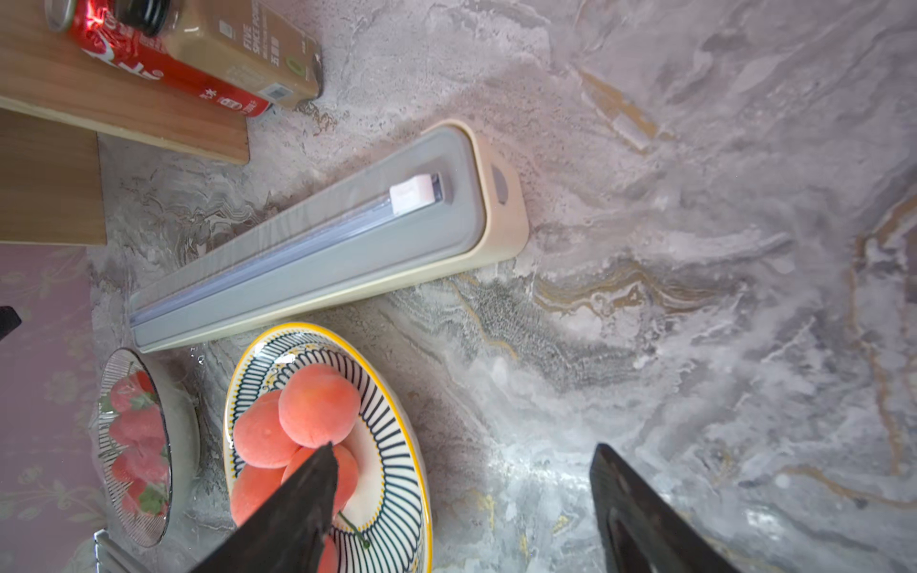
Carrying the red can at x=110, y=40 to the plate at x=387, y=508 means a horizontal move to the right in the frame.
best vertical move in the frame to get away from the plate at x=387, y=508: up
Along the image's vertical axis, the plate at x=387, y=508 is displaced from the red can at x=110, y=40 in this direction: down.
